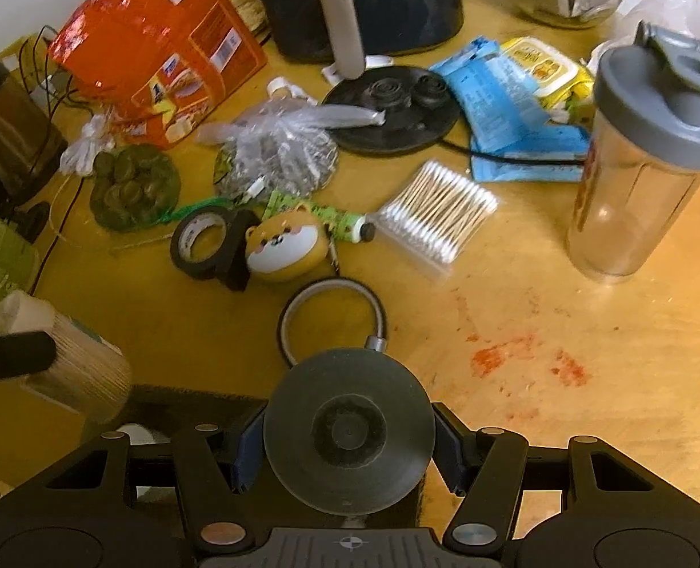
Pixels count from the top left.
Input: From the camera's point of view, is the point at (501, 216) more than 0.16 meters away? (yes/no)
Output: Yes.
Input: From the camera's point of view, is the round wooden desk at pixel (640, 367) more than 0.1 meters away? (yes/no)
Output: Yes.
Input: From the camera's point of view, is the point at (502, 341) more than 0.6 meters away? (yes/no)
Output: No.
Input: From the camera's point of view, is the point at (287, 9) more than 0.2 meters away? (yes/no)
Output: Yes.
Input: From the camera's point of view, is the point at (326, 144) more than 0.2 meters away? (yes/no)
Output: Yes.
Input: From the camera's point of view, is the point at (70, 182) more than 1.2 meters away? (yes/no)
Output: No.
